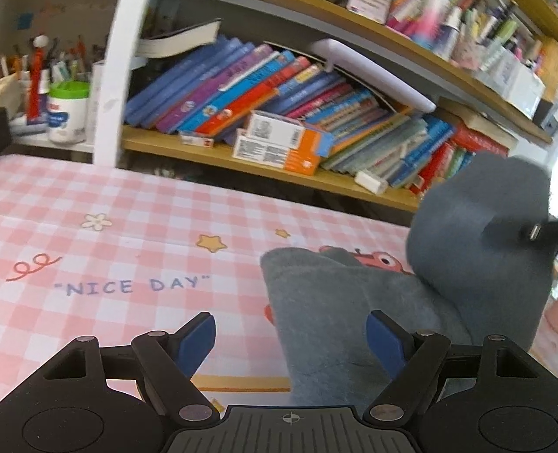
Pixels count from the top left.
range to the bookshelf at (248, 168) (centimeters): 52.1
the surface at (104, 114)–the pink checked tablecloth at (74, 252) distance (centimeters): 23.3
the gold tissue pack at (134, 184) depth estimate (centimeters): Not in frame.
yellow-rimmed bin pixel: Not in this picture.
